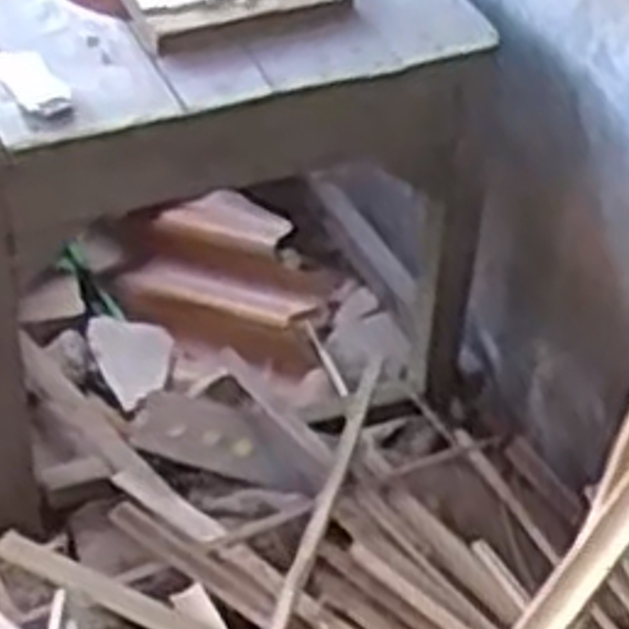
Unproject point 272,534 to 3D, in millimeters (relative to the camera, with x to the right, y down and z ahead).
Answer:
(-32, 169, 1217)

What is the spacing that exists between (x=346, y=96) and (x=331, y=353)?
429mm

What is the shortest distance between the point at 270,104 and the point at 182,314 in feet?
1.545

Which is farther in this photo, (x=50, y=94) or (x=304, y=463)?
(x=304, y=463)

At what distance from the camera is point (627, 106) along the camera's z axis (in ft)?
3.585

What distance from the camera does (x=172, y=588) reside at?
118.2cm

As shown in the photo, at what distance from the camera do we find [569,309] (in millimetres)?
1253

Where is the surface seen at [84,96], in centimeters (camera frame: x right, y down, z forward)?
(-15.2, -14.4, 104.6)

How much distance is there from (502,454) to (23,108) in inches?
19.98

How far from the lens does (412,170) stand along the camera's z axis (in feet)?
3.716

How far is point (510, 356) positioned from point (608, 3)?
356 millimetres

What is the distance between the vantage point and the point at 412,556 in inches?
47.57

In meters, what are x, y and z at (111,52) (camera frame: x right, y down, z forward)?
(-0.139, -0.179, 1.078)

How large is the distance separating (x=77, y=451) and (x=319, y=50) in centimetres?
43.7

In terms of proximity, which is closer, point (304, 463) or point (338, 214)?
point (304, 463)

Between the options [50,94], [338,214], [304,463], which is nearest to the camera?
[50,94]

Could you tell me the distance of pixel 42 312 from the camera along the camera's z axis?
1474mm

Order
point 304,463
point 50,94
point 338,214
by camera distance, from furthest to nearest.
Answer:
point 338,214 → point 304,463 → point 50,94

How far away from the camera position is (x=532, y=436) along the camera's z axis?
4.424ft

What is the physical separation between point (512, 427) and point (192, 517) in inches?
12.10

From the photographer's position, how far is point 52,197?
1.044 meters

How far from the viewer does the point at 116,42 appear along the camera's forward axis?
109.0cm
